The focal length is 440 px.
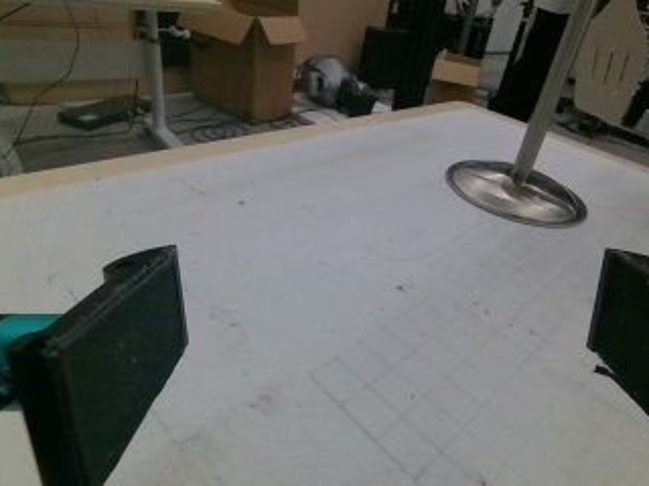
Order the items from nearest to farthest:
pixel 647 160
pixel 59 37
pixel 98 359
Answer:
pixel 98 359
pixel 59 37
pixel 647 160

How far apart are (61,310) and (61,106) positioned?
2.162 meters

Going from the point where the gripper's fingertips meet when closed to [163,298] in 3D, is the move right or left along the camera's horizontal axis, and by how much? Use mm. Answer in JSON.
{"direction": "left", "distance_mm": 43}

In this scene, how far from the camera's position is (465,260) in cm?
34.0

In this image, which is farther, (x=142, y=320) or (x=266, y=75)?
(x=266, y=75)

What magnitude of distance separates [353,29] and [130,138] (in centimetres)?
174.6

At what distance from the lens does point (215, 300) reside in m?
0.267

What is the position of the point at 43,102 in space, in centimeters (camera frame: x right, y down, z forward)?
(-125.9, -63.4, 200.3)

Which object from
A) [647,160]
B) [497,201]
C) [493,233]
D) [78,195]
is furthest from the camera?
[647,160]

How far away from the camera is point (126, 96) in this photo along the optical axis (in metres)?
2.114

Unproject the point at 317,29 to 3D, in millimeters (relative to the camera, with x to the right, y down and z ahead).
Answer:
(-42, -1323, 2702)

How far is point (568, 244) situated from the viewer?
0.385m

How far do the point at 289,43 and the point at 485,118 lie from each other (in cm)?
157.6

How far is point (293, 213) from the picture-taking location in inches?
14.49

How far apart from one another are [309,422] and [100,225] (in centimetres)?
21.5

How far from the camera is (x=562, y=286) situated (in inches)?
12.83

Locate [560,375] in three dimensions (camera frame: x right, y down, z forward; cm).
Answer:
(13.7, 7.7, 24.8)

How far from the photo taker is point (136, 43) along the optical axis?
5.527ft

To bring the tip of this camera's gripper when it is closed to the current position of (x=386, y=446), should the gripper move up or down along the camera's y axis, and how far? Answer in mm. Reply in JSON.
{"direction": "down", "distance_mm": 86}

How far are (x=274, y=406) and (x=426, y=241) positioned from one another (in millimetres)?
198

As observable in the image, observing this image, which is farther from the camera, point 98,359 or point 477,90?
point 477,90

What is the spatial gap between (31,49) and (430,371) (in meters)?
1.782

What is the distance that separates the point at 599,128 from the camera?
2.908 meters

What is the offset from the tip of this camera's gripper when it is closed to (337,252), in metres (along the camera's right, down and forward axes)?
(-0.005, 0.001, 0.217)

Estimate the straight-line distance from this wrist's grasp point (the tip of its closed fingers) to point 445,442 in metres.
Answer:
0.133

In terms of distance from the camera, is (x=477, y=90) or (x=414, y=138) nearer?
(x=414, y=138)

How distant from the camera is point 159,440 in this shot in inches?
7.42
